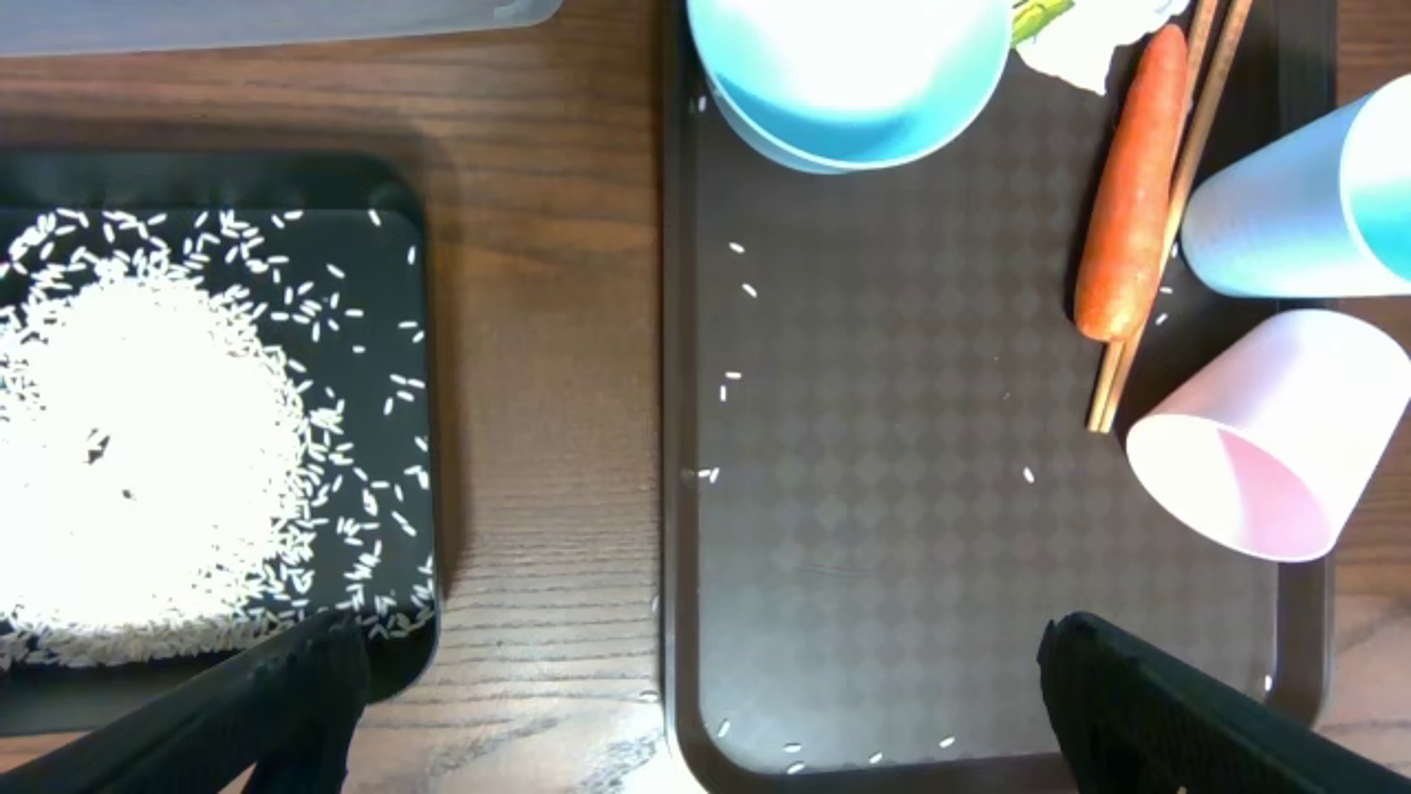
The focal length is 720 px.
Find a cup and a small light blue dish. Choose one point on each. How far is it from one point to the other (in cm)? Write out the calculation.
Cup: pixel (1315, 356), depth: about 26.6 cm
Small light blue dish: pixel (854, 80), depth: about 29.4 cm
Gap in the image plane: about 20.3 cm
Depth gap = 29.4 - 26.6 = 2.8 cm
Distance = sqrt(gap in the image plane^2 + depth gap^2) = sqrt(20.3^2 + 2.8^2) = 20.5 cm
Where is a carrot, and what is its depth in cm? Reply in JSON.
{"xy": [1118, 272], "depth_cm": 28.9}
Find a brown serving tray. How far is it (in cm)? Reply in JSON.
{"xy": [878, 561], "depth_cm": 30.2}
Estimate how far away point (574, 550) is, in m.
0.286
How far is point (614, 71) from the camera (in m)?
0.287
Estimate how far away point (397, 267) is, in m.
0.273
